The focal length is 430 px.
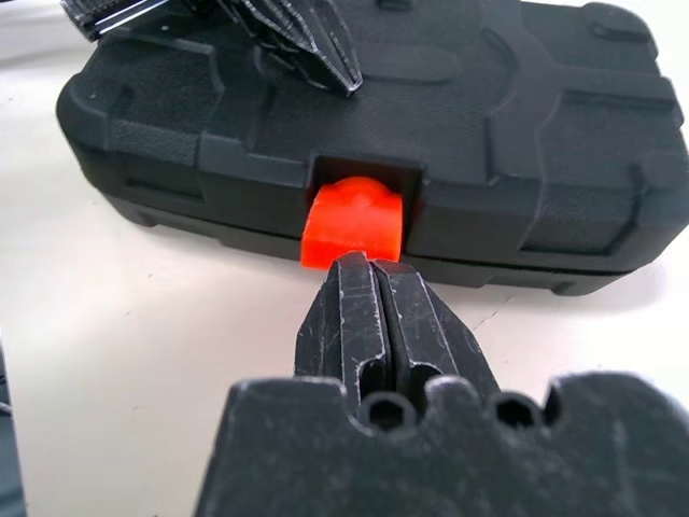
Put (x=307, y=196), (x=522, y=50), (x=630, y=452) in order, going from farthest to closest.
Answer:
1. (x=522, y=50)
2. (x=307, y=196)
3. (x=630, y=452)

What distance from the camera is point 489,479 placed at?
0.137ft

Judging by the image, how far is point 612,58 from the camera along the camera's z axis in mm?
168

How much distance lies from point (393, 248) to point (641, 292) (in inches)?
4.88

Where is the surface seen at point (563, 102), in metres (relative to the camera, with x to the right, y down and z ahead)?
(0.078, -0.053, 0.150)

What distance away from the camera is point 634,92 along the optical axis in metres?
0.157

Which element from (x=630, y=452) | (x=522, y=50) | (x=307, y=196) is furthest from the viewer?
(x=522, y=50)

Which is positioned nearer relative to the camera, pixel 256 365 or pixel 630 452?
pixel 630 452

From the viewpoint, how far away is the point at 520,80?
0.155 metres

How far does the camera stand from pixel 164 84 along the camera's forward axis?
0.148 meters

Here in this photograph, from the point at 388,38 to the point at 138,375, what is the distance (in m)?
0.156

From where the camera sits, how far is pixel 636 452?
0.139 feet

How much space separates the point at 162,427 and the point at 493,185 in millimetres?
135

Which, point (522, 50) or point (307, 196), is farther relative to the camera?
point (522, 50)

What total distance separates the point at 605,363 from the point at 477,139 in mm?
100

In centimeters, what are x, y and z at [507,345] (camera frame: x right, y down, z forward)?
(6.3, 3.5, 16.2)

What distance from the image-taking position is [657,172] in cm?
13.6

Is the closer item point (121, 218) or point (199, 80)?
point (199, 80)

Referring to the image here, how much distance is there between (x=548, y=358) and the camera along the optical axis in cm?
16.2

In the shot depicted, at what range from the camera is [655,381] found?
0.160 m

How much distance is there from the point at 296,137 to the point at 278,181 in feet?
0.052

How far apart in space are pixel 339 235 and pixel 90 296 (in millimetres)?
110

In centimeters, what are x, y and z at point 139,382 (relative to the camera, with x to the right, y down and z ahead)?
(-7.2, 4.6, 15.2)
